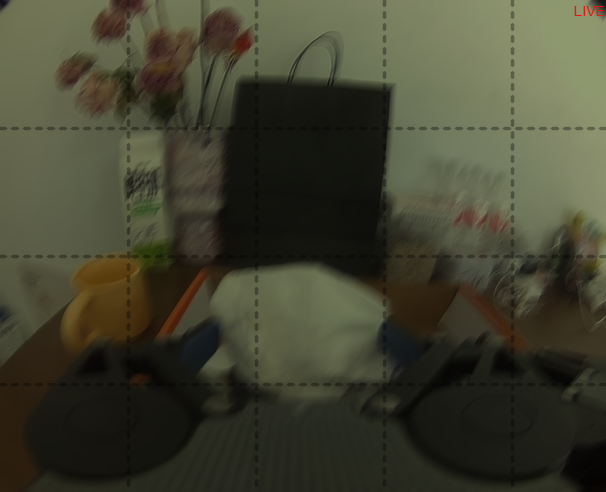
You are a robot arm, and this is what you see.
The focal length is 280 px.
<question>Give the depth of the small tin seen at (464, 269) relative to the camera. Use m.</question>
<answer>0.444 meters</answer>
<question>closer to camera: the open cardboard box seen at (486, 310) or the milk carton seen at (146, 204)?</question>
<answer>The open cardboard box</answer>
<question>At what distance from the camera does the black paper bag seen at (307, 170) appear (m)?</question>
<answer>0.433 meters</answer>
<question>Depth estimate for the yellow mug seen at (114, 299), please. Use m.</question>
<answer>0.254 meters</answer>
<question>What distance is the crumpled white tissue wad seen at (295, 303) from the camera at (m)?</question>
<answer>0.134 meters</answer>
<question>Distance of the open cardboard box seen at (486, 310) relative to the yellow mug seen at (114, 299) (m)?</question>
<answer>0.413 meters</answer>
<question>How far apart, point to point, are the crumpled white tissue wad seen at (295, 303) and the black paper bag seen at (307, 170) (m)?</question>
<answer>0.336 meters</answer>
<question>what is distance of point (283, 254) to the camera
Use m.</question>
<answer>0.481 meters</answer>
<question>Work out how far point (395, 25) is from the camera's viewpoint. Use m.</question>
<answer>0.409 meters</answer>
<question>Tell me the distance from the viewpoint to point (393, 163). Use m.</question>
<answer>0.520 meters</answer>
